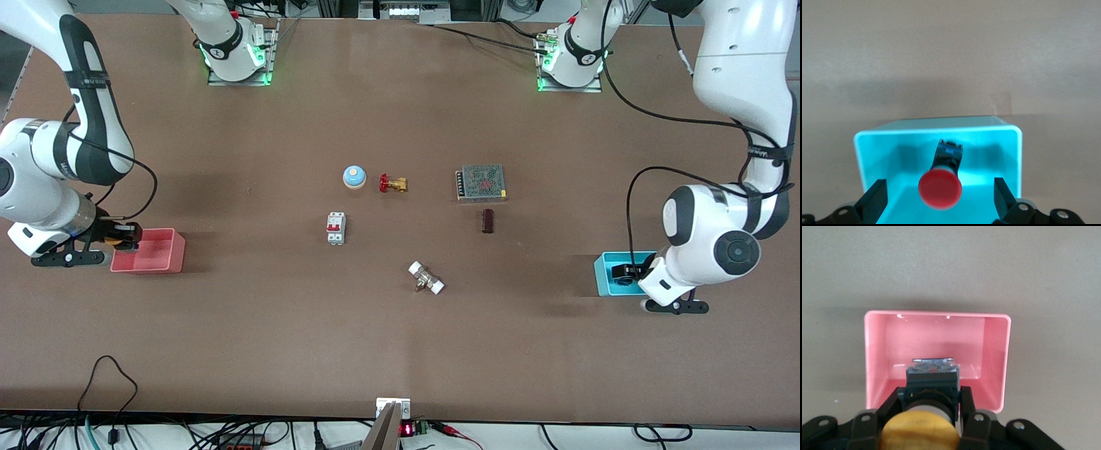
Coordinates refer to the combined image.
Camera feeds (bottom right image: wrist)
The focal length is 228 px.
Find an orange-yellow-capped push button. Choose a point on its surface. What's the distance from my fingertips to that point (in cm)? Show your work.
Where the fingertips would meet: at (933, 400), depth ≈ 16.4 cm
Orange-yellow-capped push button: at (920, 435), depth ≈ 9.8 cm
Forward = object depth - fingertip depth = 9.8 - 16.4 = -6.6 cm
Right of the fingertips ≈ -0.1 cm
Down from the fingertips ≈ -0.9 cm
Total distance = √(forward² + right² + down²) = √((-6.6)² + (-0.1)² + (-0.9)²) = 6.7 cm
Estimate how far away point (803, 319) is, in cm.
27.7
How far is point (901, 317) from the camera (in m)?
0.288
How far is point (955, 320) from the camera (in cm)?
29.6
